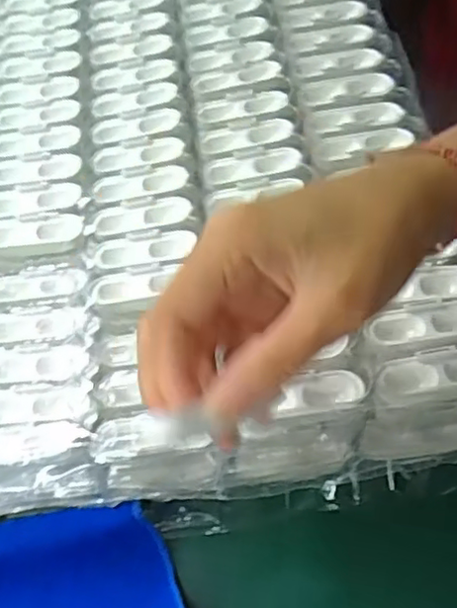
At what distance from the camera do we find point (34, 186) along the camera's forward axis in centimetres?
46.2

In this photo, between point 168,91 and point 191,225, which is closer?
point 191,225

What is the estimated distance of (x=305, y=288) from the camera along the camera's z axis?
22.9 cm

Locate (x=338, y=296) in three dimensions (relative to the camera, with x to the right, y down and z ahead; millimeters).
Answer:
(39, -2, 229)

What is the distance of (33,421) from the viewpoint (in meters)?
0.35

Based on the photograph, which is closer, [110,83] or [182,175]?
[182,175]

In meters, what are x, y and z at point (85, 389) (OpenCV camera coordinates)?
(-0.083, 0.050, 0.365)

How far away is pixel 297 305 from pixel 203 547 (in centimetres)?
19.0

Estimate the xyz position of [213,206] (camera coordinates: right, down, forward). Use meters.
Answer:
(-0.010, -0.061, 0.431)

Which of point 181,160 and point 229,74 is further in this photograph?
point 229,74

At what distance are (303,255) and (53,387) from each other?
200 millimetres

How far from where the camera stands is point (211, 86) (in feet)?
1.68

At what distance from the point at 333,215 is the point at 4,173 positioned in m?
0.32

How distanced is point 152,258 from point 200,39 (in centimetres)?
23.1

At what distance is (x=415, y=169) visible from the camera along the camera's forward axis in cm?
25.2

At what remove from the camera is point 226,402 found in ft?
0.75

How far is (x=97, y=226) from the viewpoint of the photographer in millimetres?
432

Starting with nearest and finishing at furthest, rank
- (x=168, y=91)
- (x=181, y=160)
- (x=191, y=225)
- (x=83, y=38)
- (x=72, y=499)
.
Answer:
(x=72, y=499) → (x=191, y=225) → (x=181, y=160) → (x=168, y=91) → (x=83, y=38)

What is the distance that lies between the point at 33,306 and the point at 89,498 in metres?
0.14

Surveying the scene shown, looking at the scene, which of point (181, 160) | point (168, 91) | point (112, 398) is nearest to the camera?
point (112, 398)

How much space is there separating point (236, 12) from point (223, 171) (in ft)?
0.60

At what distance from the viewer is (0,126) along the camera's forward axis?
0.51 m

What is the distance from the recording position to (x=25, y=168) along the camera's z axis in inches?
18.75
